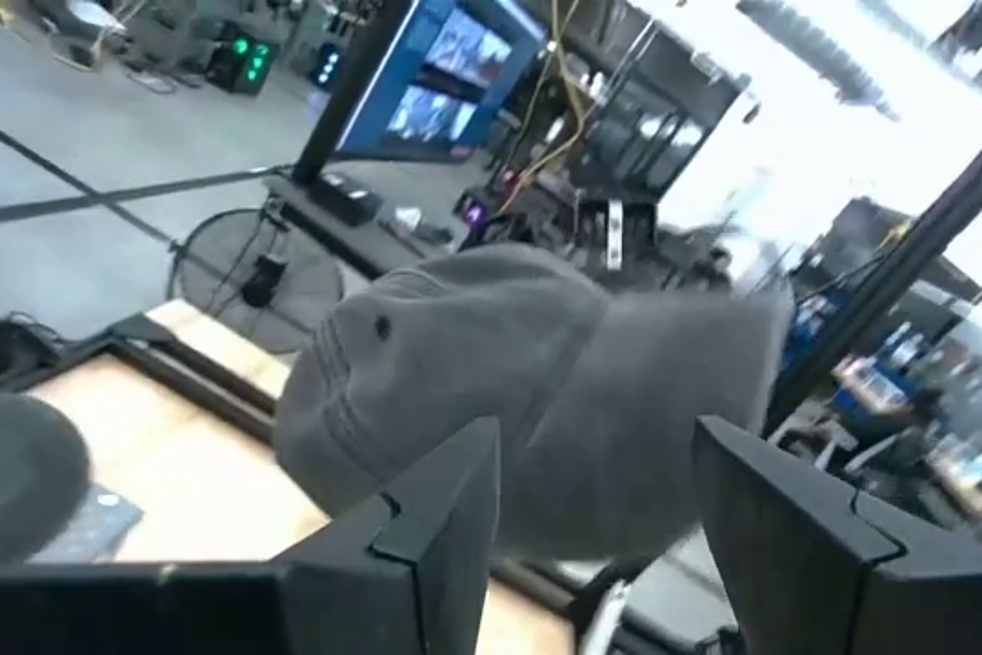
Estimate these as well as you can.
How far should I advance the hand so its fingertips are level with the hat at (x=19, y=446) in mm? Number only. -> 189
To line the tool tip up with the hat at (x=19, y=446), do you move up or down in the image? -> down
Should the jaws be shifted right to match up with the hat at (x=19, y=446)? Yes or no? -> no
